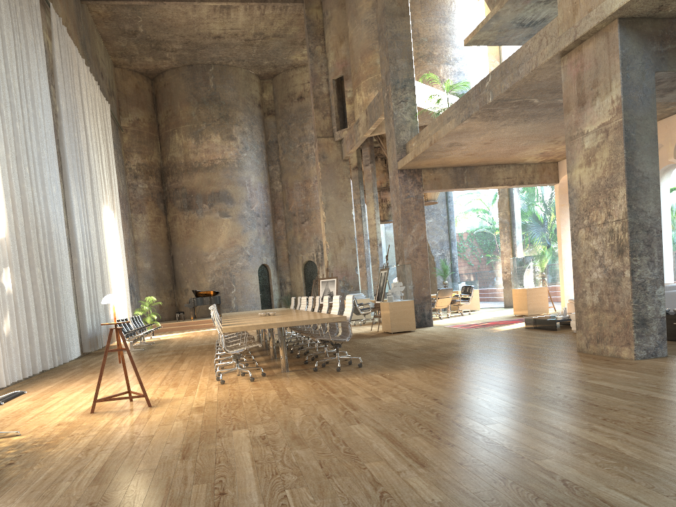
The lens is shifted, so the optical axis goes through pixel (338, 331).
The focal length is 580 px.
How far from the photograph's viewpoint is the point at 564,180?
48.4 feet

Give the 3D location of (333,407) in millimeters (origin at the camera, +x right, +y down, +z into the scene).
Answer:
(-47, 721, 5527)

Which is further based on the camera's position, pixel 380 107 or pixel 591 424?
pixel 380 107

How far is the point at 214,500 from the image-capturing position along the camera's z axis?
10.7ft

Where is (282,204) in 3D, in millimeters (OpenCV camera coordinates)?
(-2759, -6280, 28692)

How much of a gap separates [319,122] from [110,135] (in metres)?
7.65

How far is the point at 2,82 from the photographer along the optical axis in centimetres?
1017

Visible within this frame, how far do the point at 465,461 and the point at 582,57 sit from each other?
5.90 m

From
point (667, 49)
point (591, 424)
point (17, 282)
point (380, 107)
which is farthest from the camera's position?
point (380, 107)

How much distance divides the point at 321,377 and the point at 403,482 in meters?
4.31

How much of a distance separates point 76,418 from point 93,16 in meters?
19.9

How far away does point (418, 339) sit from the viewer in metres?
11.4

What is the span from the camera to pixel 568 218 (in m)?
15.0

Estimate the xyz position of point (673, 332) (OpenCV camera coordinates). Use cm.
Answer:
(462, 1, 799)

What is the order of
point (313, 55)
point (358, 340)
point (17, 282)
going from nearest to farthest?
point (17, 282), point (358, 340), point (313, 55)

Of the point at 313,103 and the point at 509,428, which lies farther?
the point at 313,103

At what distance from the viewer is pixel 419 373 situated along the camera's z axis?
23.3 ft

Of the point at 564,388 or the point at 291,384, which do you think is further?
the point at 291,384

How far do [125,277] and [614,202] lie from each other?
18.1 m

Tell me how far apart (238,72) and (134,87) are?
4.68 metres

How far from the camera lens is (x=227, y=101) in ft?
85.7

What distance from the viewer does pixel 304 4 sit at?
2032 centimetres

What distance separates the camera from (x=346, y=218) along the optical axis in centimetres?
2082
